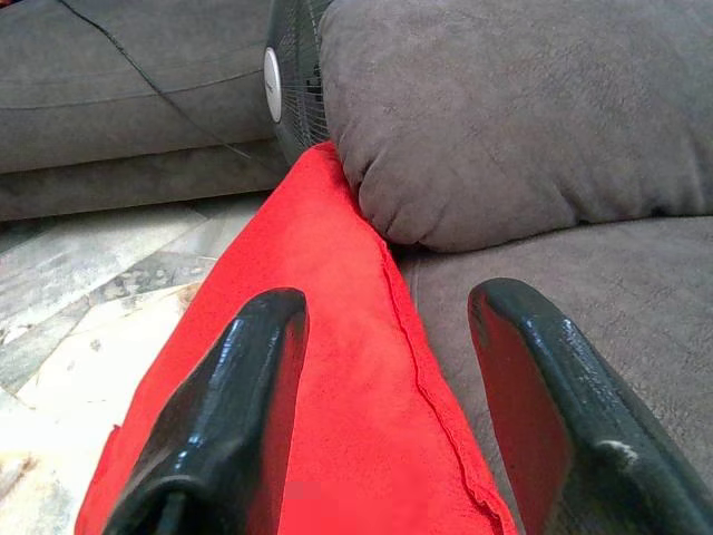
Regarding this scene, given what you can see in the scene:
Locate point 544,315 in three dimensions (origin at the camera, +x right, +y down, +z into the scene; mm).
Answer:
(33, 10, 79)

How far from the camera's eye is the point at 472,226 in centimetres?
31.2

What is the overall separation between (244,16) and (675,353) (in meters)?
0.847

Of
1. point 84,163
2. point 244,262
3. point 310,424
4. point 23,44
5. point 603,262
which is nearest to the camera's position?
point 310,424

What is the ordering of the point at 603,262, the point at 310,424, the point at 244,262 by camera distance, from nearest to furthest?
the point at 310,424 < the point at 603,262 < the point at 244,262

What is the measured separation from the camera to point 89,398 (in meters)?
0.732

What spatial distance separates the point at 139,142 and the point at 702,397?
2.995 ft

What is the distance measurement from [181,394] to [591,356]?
62 millimetres

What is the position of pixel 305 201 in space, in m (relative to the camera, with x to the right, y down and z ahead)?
(-0.039, -0.047, 0.356)

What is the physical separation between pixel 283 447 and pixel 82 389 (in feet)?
2.696

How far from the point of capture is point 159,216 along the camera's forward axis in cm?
107.5

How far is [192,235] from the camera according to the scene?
101.7 centimetres

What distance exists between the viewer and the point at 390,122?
0.994 feet

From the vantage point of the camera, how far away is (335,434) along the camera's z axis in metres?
0.209

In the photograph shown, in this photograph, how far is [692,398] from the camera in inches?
8.62

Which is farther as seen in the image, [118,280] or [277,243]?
[118,280]

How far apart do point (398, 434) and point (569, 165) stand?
0.218m

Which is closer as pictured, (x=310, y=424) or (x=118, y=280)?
(x=310, y=424)

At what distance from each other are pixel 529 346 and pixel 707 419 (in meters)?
0.204

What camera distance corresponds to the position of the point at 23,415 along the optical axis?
0.716m

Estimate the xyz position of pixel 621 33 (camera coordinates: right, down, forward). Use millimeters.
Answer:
(188, -160, 316)

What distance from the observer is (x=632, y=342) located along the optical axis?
247mm

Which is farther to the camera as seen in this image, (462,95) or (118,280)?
(118,280)
